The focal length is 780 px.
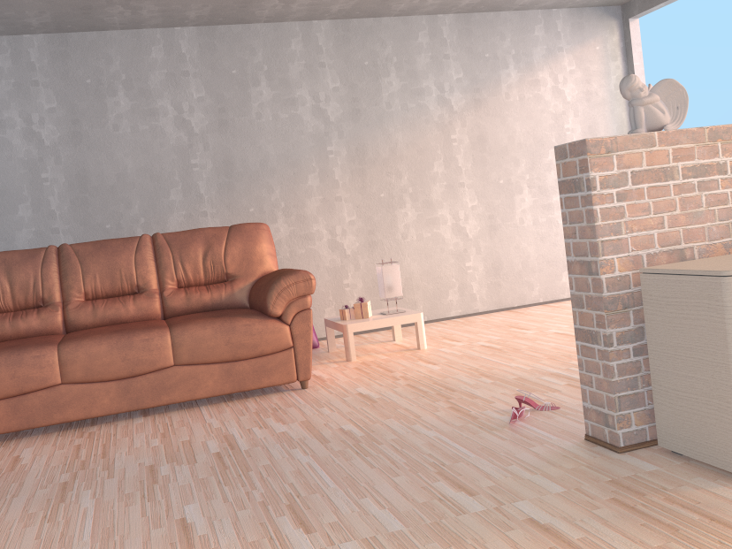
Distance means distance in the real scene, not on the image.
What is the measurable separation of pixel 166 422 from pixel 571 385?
1979mm

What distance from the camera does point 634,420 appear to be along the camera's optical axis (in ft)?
8.78

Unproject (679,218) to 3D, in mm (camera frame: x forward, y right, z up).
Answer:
(2709, 1073, 191)

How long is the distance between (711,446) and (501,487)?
635 millimetres

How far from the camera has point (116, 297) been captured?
15.3 ft

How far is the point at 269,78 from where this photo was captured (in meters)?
5.94

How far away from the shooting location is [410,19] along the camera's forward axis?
6.26m

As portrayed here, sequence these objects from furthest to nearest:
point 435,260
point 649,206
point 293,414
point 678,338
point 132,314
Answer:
point 435,260
point 132,314
point 293,414
point 649,206
point 678,338

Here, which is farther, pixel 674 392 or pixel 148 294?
pixel 148 294

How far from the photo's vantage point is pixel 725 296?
2.24 meters

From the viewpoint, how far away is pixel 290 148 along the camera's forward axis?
600 cm

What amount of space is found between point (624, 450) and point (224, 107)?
4152 millimetres

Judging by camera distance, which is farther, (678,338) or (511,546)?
(678,338)

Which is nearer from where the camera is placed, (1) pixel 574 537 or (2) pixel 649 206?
(1) pixel 574 537

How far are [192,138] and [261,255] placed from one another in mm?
1388

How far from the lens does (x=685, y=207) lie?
272 cm

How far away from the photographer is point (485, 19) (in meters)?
6.45

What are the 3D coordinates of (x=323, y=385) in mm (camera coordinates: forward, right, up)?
(4356, -238, -617)

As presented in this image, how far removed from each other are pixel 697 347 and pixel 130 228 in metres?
4.30

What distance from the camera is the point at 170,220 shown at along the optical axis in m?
5.75

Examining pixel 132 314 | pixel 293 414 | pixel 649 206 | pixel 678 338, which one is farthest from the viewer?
pixel 132 314

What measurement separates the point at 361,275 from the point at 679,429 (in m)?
3.85

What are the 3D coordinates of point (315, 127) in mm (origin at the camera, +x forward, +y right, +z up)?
(6053, -395, 1140)
